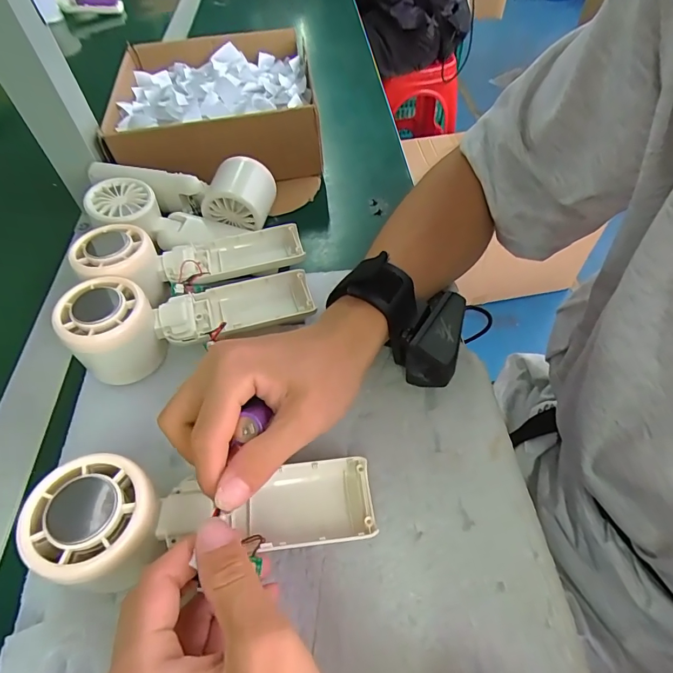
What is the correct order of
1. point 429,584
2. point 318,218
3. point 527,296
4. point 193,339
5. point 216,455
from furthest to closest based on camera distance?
point 527,296, point 318,218, point 193,339, point 429,584, point 216,455

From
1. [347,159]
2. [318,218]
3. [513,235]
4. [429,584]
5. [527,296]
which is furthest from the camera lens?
[527,296]

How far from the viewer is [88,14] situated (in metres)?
0.817

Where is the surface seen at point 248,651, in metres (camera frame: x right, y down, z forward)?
(-0.030, 0.106, 0.142)

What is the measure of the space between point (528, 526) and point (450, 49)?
1447 millimetres

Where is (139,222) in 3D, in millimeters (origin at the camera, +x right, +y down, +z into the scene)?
(-163, -94, 349)

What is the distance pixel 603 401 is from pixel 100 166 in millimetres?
441

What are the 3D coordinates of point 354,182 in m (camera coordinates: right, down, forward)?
(0.019, -0.164, 0.449)

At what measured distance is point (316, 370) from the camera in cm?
22.0

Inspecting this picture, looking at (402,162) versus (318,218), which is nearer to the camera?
(318,218)

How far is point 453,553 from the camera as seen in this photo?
22.6 centimetres

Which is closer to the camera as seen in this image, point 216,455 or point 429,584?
point 216,455

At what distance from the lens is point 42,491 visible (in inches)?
7.84

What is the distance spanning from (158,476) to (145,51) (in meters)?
0.491

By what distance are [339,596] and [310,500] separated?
49 millimetres

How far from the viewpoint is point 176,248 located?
33.3 cm

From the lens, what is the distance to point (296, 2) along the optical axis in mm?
967

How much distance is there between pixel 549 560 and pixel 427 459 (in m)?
0.079

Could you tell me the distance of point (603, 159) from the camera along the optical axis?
25.7 centimetres

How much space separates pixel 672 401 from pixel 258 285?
0.265 meters

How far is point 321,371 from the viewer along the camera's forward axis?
0.222 metres

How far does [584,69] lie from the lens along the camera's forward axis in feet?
0.800

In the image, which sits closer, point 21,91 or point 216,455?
point 216,455
